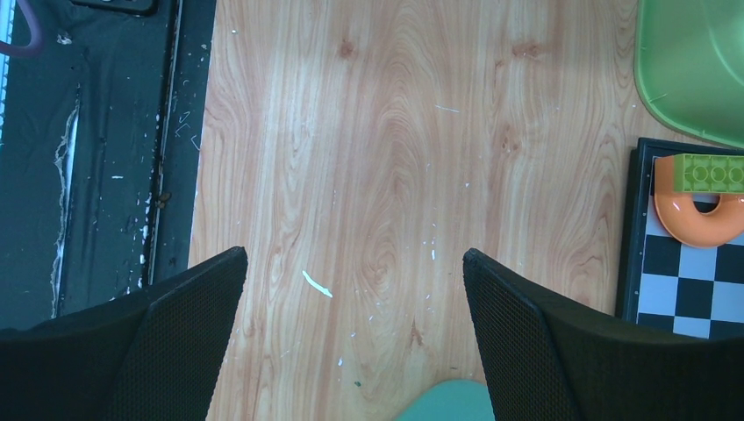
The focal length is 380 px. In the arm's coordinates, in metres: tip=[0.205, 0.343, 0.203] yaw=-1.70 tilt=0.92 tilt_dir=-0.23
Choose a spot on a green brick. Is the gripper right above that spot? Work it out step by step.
Green brick: at (706, 173)
Spot straight below the gripper: (334, 240)
Gap right in the picture ≈ 0.306 m
Gap up in the picture ≈ 0.057 m
Picture right, in the arm's axes = (cos(yaw), sin(yaw)) = (cos(-1.70), sin(-1.70)) = (-0.129, -0.992)
Picture up, in the arm's axes = (-sin(yaw), cos(yaw)) = (0.992, -0.129)
Move = gap right × picture right + gap up × picture up = 0.306 × (-0.129, -0.992) + 0.057 × (0.992, -0.129) = (0.017, -0.311) m
New position = tip + move = (0.205, 0.343) + (0.017, -0.311) = (0.222, 0.032) m
Distance to move = √(0.017² + (-0.311)²) = 0.311 m
Lined up (within 0.02 m)? 0.311 ≥ 0.02, so no
